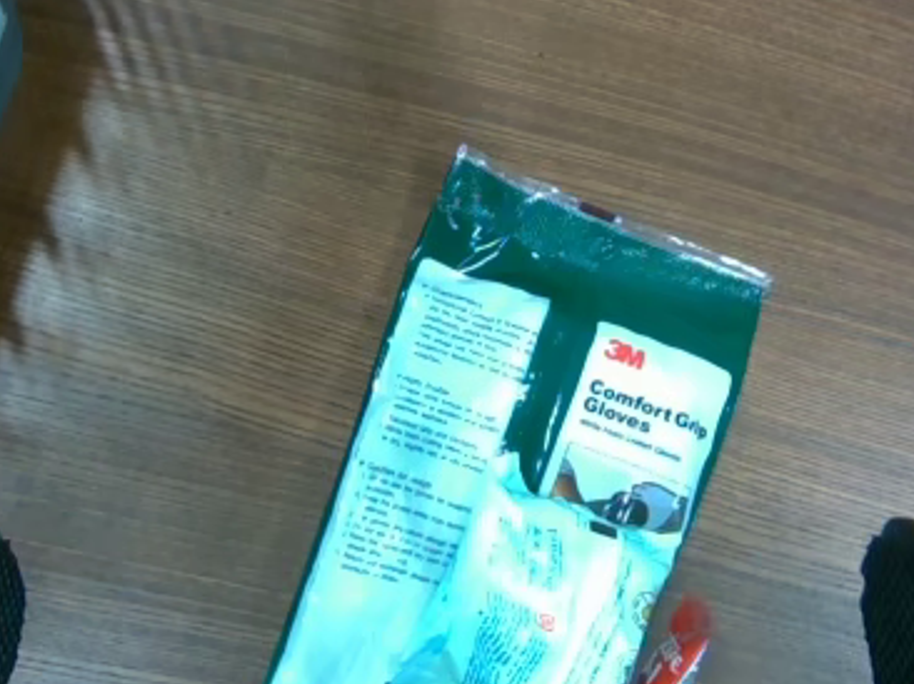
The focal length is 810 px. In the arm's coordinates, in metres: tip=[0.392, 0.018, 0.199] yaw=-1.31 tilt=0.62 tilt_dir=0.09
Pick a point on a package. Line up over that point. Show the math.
Package: pixel (560, 360)
Where the gripper would land: (372, 459)
Error right in the picture ≈ 0.068 m
Error up in the picture ≈ 0.036 m
Picture right, in the arm's axes = (cos(yaw), sin(yaw)) = (cos(-1.31), sin(-1.31)) = (0.258, -0.966)
Picture up, in the arm's axes = (-sin(yaw), cos(yaw)) = (0.966, 0.258)
Move = error right × picture right + error up × picture up = 0.068 × (0.258, -0.966) + 0.036 × (0.966, 0.258) = (0.052, -0.056) m
Goal = tip + move = (0.392, 0.018) + (0.052, -0.056) = (0.444, -0.038) m
Distance to move = √(0.052² + (-0.056)²) = 0.076 m
Lined up already (within 0.02 m)? 0.076 ≥ 0.02, so no
